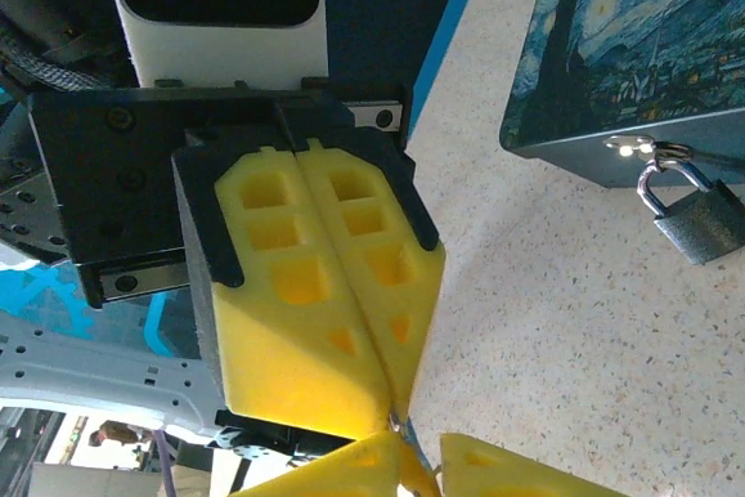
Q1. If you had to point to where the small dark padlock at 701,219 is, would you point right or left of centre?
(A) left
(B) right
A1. (B)

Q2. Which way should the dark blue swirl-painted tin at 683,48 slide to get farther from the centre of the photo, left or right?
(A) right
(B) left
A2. (A)

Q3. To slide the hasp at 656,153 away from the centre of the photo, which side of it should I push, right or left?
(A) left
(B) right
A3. (A)

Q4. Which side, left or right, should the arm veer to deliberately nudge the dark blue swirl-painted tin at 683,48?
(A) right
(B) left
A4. (A)

